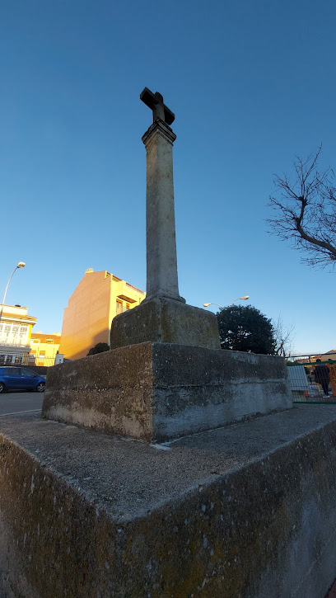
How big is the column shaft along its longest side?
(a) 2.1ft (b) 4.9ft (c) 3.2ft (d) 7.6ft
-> (d) 7.6ft
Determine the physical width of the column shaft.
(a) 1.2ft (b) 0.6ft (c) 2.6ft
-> (a) 1.2ft
